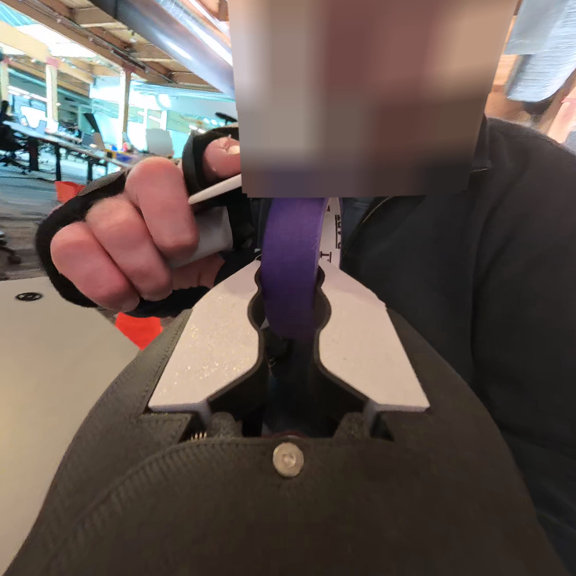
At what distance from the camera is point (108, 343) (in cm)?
40.0

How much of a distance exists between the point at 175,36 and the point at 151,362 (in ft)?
17.300

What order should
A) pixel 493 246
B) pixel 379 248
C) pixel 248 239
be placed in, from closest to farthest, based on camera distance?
pixel 248 239, pixel 493 246, pixel 379 248

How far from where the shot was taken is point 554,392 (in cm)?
21.9

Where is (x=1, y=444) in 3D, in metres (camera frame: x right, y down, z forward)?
(-0.271, 0.147, 0.246)

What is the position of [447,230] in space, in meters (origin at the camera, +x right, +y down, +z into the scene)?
(0.174, -0.063, 0.271)

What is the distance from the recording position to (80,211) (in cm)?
13.2

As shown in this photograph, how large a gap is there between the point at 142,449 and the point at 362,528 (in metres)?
0.045

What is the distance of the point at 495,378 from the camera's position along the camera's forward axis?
0.807 feet

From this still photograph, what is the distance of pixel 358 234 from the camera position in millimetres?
329

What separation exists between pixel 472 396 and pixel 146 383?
3.32 inches

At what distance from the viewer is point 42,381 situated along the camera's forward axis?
0.314m

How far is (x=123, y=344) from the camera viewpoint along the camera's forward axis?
0.407 metres

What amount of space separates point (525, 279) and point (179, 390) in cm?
30.1

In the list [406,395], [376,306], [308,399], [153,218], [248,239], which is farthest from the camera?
[308,399]

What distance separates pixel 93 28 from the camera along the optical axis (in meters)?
4.731

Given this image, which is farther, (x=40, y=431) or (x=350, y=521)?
(x=40, y=431)

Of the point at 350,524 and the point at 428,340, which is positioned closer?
the point at 350,524

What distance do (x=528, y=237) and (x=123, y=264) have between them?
33.0cm

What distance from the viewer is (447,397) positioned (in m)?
0.064

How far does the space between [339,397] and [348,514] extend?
0.027m

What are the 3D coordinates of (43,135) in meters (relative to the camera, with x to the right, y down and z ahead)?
(-3.803, -2.388, 3.942)
